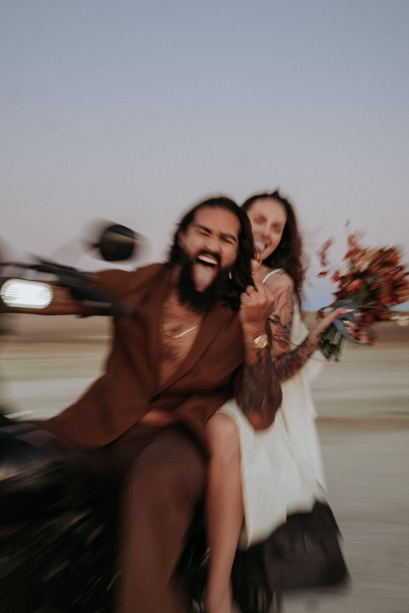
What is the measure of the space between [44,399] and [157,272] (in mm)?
6206

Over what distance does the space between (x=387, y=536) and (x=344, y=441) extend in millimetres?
2622

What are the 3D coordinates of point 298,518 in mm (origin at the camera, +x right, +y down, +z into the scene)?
(310, 702, 2263)

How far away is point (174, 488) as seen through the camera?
1.74 m

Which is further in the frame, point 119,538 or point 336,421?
point 336,421

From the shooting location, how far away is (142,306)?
7.67 feet

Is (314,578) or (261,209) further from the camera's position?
(261,209)

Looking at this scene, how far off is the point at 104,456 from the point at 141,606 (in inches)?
17.5

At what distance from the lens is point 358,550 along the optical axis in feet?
11.7

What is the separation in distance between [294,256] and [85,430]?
172 centimetres

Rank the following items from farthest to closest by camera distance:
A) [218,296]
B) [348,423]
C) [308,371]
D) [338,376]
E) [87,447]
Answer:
[338,376]
[348,423]
[308,371]
[218,296]
[87,447]

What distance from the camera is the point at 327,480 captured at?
16.4 ft

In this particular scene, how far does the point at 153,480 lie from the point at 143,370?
1.76 feet

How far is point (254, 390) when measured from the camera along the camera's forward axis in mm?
2149

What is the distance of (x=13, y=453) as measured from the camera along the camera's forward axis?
1.39m

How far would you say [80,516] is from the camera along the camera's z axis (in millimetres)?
1597

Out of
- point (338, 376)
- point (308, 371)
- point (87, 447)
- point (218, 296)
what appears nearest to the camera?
point (87, 447)

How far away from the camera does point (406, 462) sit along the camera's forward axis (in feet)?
18.3

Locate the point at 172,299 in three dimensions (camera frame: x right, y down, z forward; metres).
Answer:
(-0.12, -0.03, 2.44)

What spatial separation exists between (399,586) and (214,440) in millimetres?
1692

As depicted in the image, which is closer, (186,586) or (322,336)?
(186,586)

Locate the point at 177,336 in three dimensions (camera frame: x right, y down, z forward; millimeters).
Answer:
(-93, 105, 2352)

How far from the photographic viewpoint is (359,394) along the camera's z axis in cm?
988
